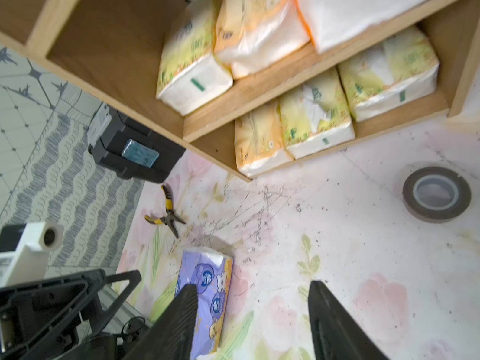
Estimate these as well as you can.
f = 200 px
How far do I shift left or right to line up with the grey tape roll seen at x=436, y=189, in centimeters? Count right as positive. +20.4
What's the approach-axis offset to the grey tape roll seen at x=436, y=189 from the fingertips, in centimeters? 13.4
